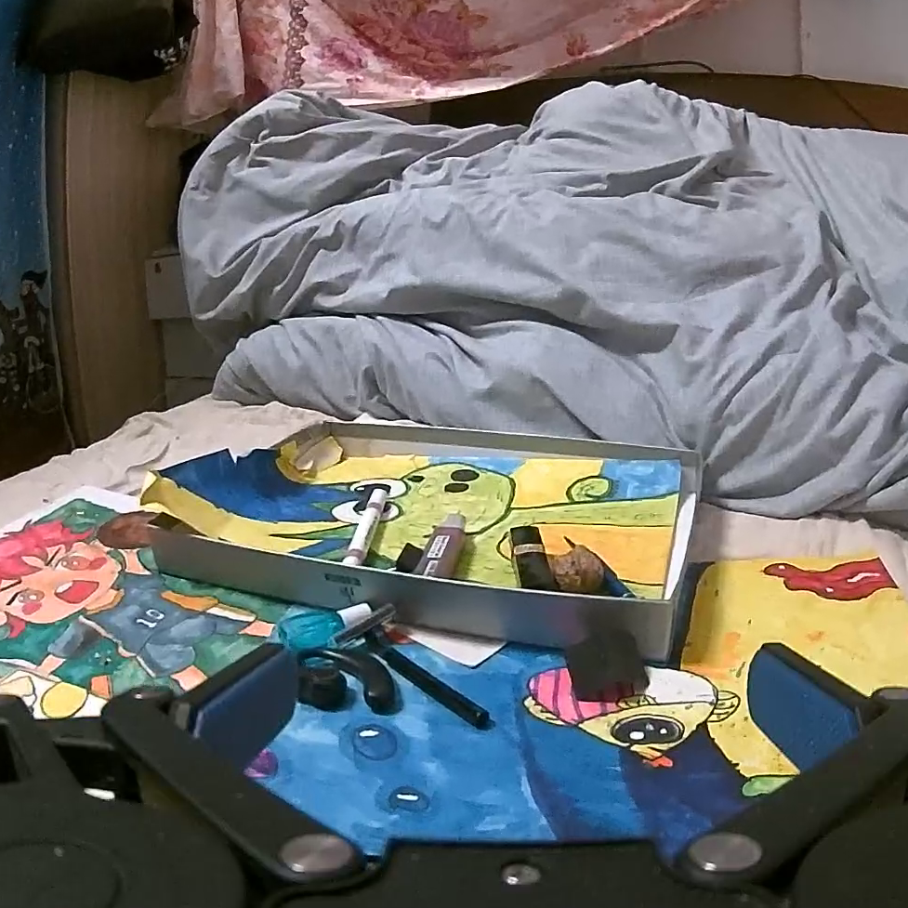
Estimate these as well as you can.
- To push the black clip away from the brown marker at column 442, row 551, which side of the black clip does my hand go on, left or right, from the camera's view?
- left
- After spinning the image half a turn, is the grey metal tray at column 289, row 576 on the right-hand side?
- yes
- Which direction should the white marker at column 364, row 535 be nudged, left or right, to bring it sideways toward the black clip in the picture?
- right
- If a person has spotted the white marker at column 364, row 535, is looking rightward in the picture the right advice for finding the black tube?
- yes
